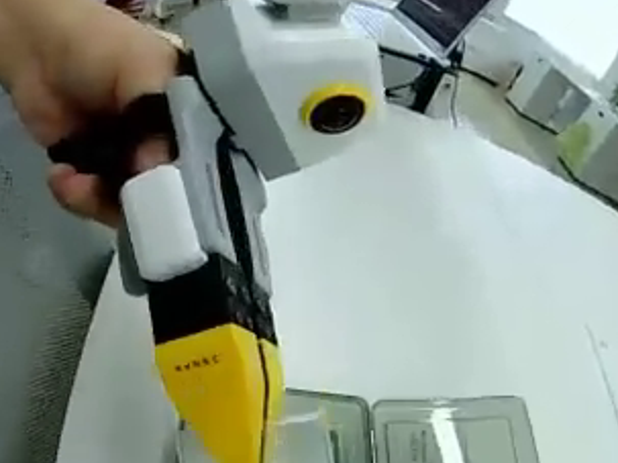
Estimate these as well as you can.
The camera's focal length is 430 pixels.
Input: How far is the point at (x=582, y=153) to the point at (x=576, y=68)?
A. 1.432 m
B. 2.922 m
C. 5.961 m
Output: A
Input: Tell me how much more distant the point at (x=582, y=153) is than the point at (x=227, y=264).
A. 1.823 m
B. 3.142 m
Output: B
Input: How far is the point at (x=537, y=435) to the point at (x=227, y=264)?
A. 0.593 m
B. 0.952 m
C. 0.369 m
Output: C
